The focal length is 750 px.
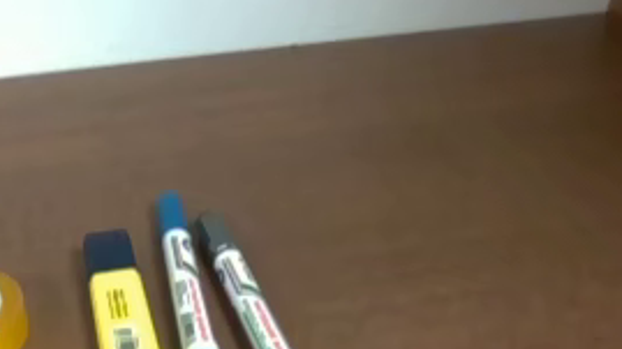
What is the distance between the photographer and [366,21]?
67.2 centimetres

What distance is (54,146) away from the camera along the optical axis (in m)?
0.487

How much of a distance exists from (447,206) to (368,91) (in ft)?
0.512

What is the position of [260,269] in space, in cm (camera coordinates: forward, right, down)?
(38.9, -2.7, 4.9)

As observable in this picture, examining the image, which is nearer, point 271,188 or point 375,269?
point 375,269

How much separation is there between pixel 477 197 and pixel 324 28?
25.5cm

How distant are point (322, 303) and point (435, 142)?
7.31 inches

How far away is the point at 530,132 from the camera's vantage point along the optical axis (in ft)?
1.761

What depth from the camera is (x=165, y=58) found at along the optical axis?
617mm

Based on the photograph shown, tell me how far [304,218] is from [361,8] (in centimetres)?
28.6

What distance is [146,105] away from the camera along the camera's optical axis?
1.786ft

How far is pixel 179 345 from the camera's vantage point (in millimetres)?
335

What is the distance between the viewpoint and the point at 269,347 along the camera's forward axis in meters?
0.318

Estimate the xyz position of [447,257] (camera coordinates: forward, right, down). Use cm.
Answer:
(40.9, 7.0, 4.4)

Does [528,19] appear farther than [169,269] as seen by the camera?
Yes

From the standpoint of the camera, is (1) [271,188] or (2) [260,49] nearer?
(1) [271,188]

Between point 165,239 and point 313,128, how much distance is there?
0.177m

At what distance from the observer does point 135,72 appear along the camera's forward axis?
592mm

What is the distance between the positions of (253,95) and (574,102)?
0.752 ft

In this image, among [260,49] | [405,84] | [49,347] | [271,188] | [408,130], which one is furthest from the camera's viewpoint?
[260,49]

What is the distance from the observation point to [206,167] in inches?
18.66

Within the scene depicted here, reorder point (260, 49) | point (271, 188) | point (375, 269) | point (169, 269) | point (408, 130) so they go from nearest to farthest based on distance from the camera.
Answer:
point (169, 269) < point (375, 269) < point (271, 188) < point (408, 130) < point (260, 49)

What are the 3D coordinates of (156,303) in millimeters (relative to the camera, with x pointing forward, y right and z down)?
(359, -76, 63)
